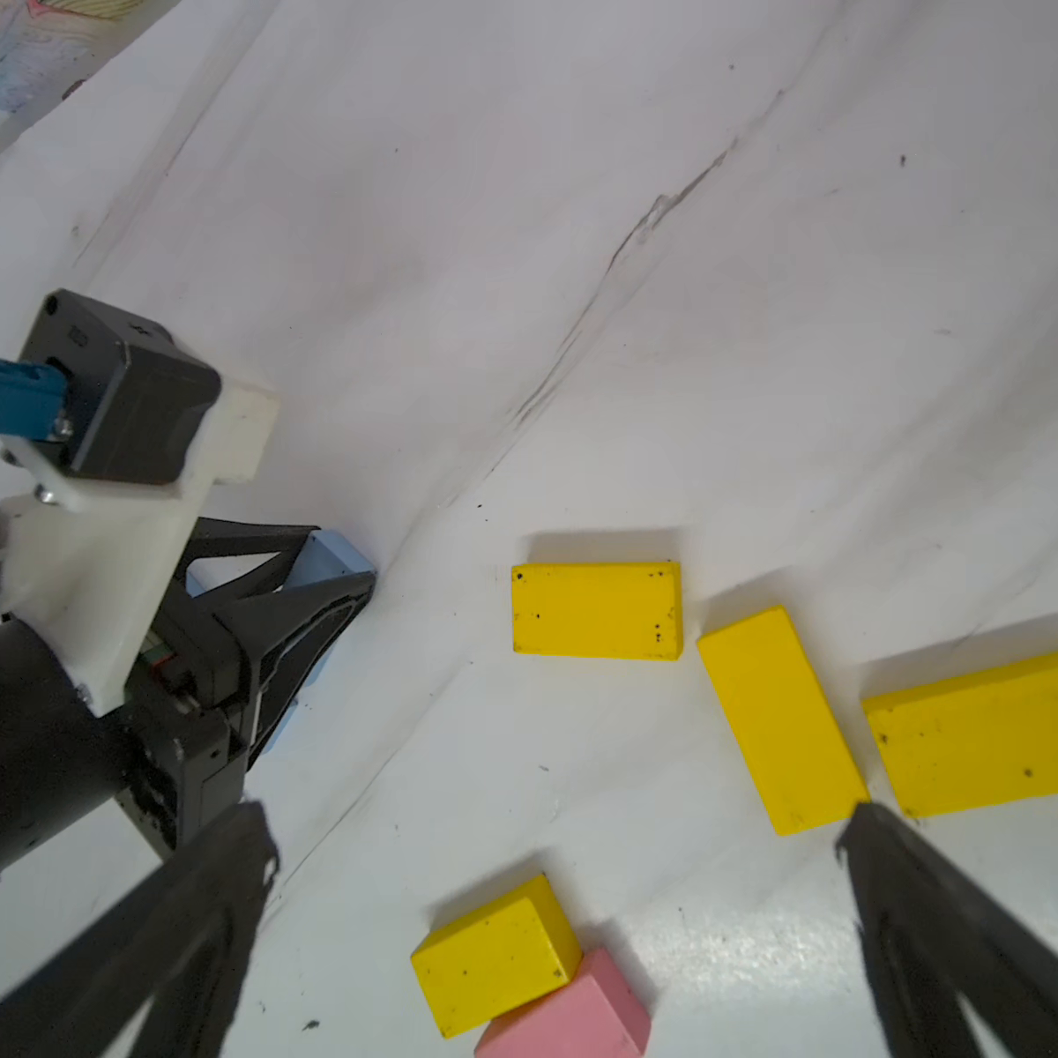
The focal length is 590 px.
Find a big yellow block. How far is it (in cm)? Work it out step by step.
Pixel: (509, 953)
Endpoints: (424, 993), (568, 921)
Span in pixels = √((568 − 424)² + (993 − 921)²) = 161 px
Physical span ≈ 6.4 cm
Distance from the camera = focal length × physical span ÷ span in pixels = 590 × 6.4 ÷ 161 = 23.5 cm
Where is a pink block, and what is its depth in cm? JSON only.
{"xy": [591, 1019], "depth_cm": 20.3}
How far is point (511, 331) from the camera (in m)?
0.242
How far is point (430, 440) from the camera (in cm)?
25.3
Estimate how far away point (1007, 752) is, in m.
0.165
